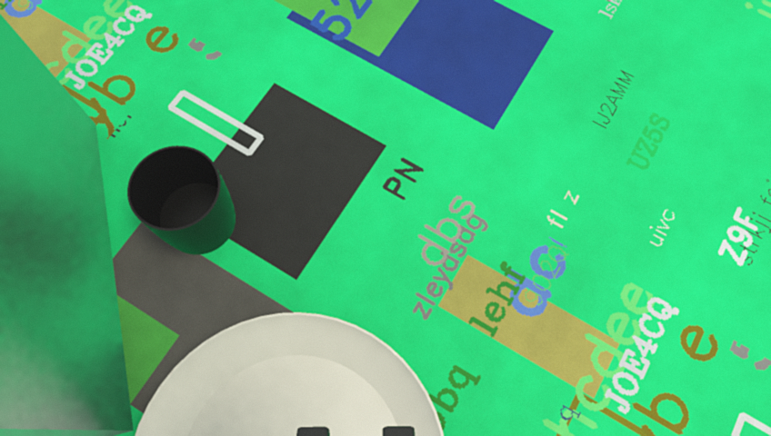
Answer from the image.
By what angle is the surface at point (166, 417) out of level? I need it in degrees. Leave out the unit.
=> 45
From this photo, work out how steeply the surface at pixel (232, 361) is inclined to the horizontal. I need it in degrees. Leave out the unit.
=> 40
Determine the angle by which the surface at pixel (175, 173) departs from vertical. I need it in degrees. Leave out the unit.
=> 3
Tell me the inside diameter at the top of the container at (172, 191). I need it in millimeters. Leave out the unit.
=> 42
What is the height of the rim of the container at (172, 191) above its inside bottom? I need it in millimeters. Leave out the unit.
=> 42
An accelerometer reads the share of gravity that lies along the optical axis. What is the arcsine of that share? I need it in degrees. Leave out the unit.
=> 71
